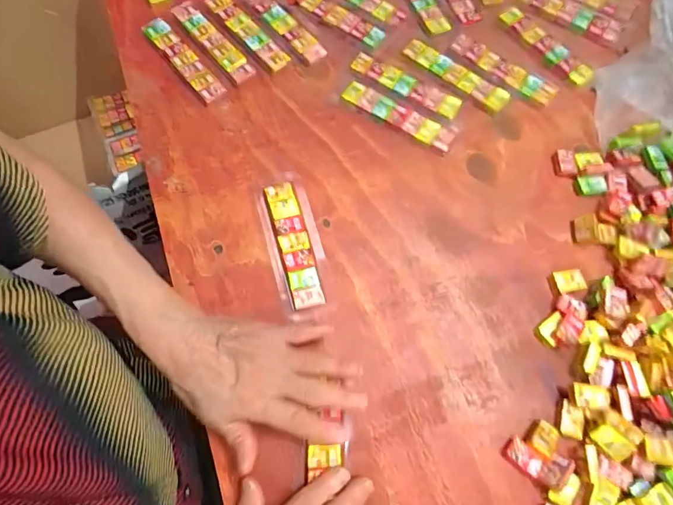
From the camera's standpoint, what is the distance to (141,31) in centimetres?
45.4

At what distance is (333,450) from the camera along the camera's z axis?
0.333m

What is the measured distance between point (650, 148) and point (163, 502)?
0.530 metres

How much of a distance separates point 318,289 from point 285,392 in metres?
0.092

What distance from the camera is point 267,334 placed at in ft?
1.094

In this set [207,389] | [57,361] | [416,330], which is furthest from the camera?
[416,330]

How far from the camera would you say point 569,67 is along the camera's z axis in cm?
48.6

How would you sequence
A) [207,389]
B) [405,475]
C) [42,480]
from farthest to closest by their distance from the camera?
[405,475] > [207,389] > [42,480]

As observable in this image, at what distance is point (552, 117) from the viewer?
467 millimetres

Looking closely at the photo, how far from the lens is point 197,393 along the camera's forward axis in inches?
12.20

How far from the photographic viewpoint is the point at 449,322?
0.383 m

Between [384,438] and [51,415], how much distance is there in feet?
0.777

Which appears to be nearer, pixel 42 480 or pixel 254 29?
pixel 42 480

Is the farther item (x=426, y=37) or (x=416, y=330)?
(x=426, y=37)

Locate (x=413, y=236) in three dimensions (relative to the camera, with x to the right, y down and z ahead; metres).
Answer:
(0.070, -0.014, 0.411)

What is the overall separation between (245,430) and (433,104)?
0.353 metres

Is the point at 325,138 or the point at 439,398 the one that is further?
the point at 325,138

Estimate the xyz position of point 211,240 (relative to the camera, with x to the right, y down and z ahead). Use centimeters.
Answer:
(-11.5, -1.1, 38.9)

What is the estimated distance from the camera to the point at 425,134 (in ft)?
1.450

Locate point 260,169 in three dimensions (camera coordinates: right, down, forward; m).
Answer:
(-0.075, -0.082, 0.419)

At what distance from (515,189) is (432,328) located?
168 mm

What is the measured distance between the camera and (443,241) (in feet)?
1.351

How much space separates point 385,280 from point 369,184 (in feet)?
0.321
